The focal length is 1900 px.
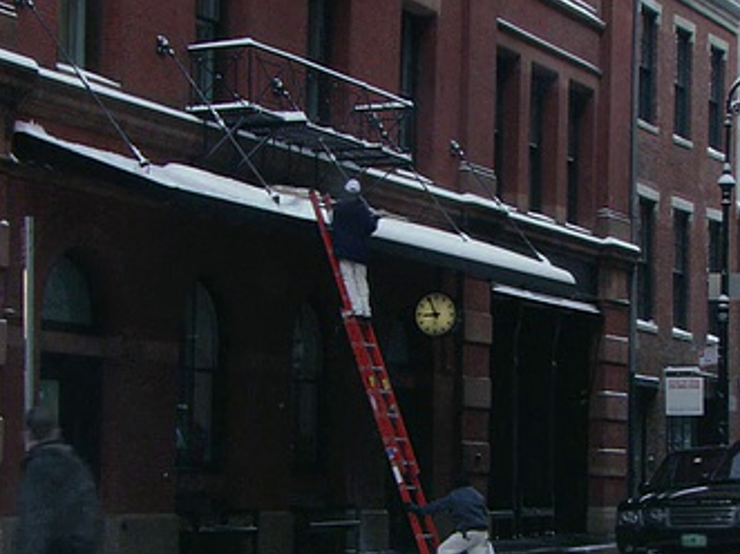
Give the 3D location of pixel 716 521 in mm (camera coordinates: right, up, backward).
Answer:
(4075, -2881, -22380)

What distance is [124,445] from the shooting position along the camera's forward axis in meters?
21.6

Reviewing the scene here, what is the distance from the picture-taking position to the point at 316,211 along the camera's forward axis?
22.0 m

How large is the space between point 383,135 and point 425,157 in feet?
9.50

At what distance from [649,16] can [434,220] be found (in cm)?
1154

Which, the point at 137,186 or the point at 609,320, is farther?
the point at 609,320

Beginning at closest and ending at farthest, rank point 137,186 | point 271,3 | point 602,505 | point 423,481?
point 137,186 < point 271,3 < point 423,481 < point 602,505

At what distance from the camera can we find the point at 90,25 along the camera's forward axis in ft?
70.8

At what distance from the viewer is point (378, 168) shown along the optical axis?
26.3 m

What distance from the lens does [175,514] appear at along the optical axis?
22.4 metres

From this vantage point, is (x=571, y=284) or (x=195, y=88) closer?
(x=195, y=88)

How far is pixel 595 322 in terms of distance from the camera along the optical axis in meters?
35.4

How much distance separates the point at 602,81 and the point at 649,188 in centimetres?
317

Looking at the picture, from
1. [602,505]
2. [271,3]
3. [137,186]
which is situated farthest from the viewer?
[602,505]

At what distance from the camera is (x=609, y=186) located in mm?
35709

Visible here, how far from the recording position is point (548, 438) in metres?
34.7

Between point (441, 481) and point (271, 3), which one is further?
point (441, 481)

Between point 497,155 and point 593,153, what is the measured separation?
12.6ft

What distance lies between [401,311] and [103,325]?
7.83 meters

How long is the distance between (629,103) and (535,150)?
136 inches

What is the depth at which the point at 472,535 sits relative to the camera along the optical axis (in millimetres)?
20044

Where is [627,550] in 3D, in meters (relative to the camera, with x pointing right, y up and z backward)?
(3.20, -3.41, -23.66)

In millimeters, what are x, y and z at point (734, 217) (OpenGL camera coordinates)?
(7999, 1299, -41901)
